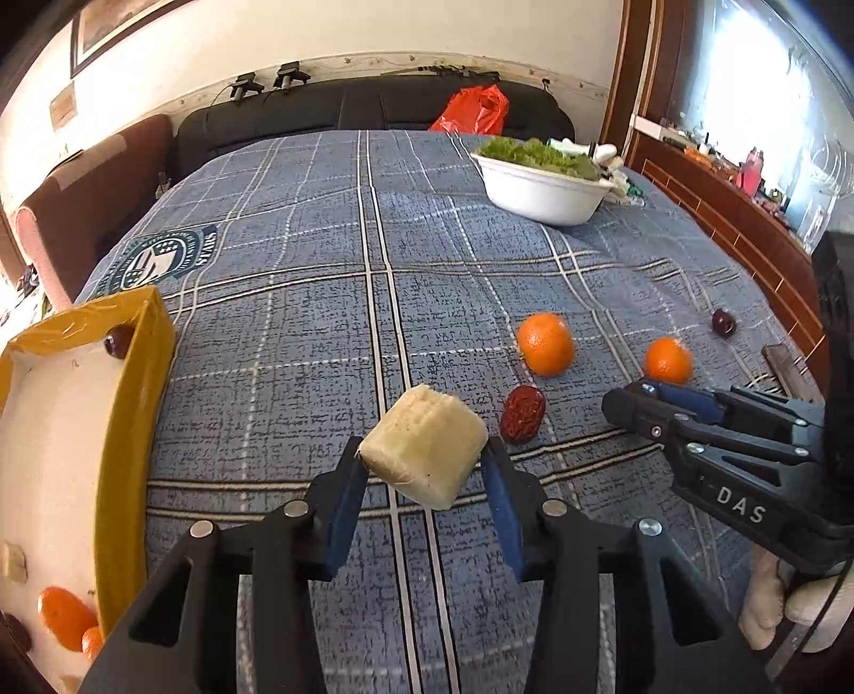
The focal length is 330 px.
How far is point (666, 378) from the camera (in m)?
0.167
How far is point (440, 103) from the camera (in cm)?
107.0
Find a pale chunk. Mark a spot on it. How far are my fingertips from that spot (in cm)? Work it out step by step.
Where the fingertips would meet: at (424, 444), depth: about 13.1 cm
Pale chunk: at (425, 444), depth: about 9.4 cm
Forward = object depth - fingertip depth = 9.4 - 13.1 = -3.7 cm
Right of the fingertips: about 0.0 cm
Down from the fingertips: about -1.0 cm
Distance = sqrt(forward^2 + right^2 + down^2) = sqrt((-3.7)^2 + 0.0^2 + (-1.0)^2) = 3.8 cm
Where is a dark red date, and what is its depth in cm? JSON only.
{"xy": [523, 413], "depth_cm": 14.9}
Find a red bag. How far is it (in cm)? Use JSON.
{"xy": [475, 109], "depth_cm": 78.1}
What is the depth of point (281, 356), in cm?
17.9
